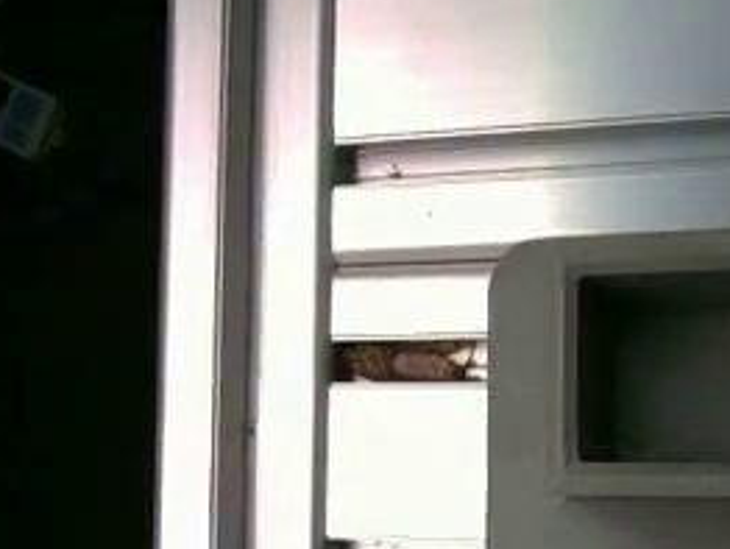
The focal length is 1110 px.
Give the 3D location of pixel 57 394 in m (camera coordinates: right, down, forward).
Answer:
(-0.317, 0.123, 1.118)

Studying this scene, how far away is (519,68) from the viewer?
20.3 cm

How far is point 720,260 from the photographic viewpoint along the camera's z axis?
16.2cm

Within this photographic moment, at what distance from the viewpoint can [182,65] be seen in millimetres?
217

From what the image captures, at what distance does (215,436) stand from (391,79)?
0.072m

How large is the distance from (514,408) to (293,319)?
0.044 meters

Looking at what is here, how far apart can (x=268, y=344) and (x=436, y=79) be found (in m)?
0.056

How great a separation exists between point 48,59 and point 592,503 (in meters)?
1.109

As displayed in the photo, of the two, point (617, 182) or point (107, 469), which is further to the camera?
point (107, 469)

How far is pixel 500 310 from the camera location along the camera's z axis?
0.617 ft

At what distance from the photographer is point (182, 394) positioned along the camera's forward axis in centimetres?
20.2

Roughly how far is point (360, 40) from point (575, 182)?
1.88 inches

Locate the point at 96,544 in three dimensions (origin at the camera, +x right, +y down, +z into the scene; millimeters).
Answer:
(-271, 271, 1077)

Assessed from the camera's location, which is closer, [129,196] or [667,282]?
[667,282]

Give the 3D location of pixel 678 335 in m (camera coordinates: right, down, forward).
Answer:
(0.050, 0.010, 0.179)

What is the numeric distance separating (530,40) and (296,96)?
0.043 m

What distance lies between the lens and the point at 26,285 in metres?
1.150

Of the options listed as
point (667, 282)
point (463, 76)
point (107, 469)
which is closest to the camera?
point (667, 282)

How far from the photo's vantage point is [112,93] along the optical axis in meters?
1.160

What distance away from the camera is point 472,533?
0.618 feet

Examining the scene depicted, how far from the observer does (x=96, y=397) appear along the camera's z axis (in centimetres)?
110.5

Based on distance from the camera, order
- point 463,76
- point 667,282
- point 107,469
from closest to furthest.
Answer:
point 667,282 < point 463,76 < point 107,469
